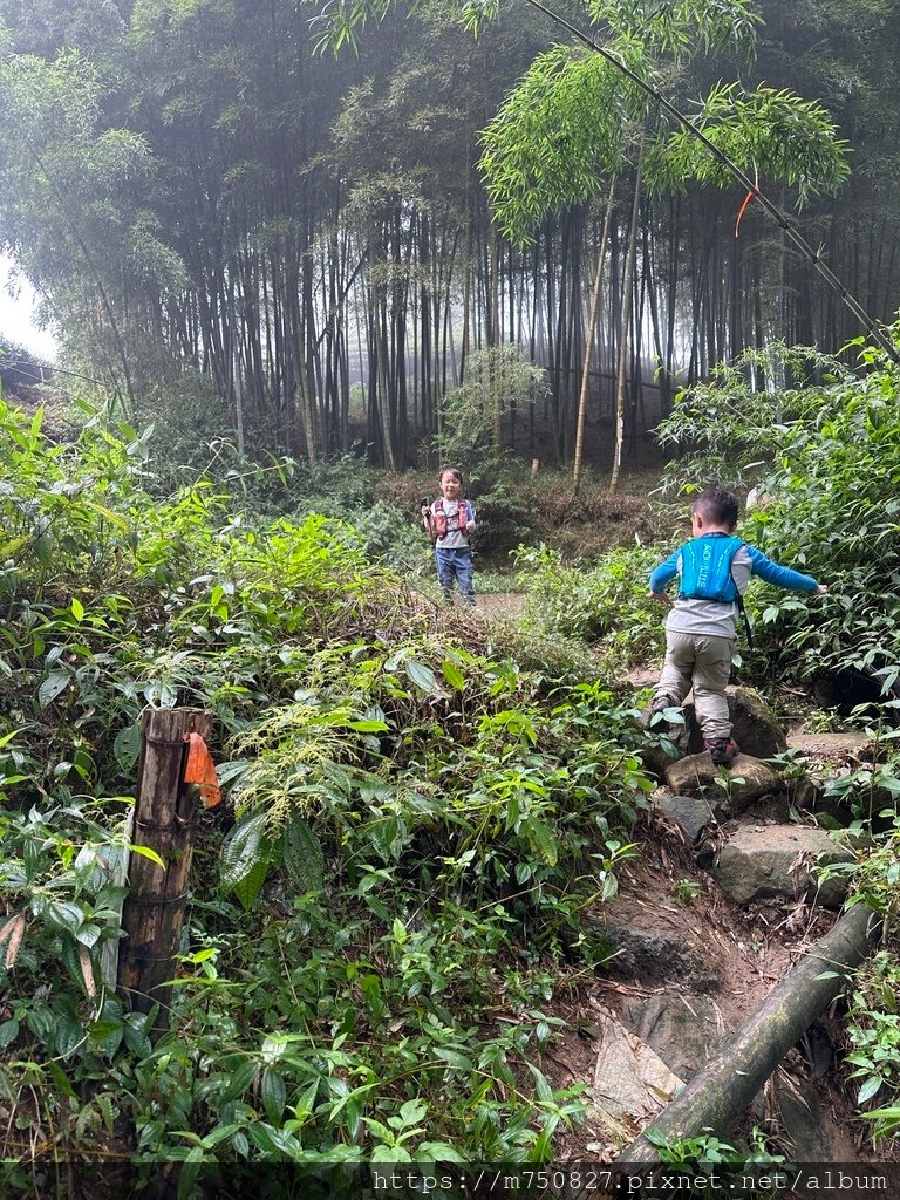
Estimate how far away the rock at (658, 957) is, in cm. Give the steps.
Edge pixels: (600, 965), (718, 986)
True size ≈ 33.0 cm
Apparent size = √((718 − 600)² + (986 − 965)²) = 120 px
Focal length ≈ 830 px
Distance = focal length × true size / apparent size = 830 × 33.0 / 120 = 228.2 cm
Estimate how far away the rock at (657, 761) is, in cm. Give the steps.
Edge pixels: (676, 751), (661, 782)
True size ≈ 12.7 cm
Apparent size = √((676 − 661)² + (782 − 751)²) = 34 px
Distance = focal length × true size / apparent size = 830 × 12.7 / 34 = 310.0 cm
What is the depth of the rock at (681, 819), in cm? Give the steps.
Edge pixels: (655, 795), (701, 835)
True size ≈ 20.6 cm
Apparent size = √((701 − 655)² + (835 − 795)²) = 61 px
Distance = focal length × true size / apparent size = 830 × 20.6 / 61 = 280.3 cm
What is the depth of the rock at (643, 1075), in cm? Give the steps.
Edge pixels: (598, 1008), (679, 1090)
True size ≈ 26.9 cm
Apparent size = √((679 − 598)² + (1090 − 1008)²) = 115 px
Distance = focal length × true size / apparent size = 830 × 26.9 / 115 = 194.1 cm
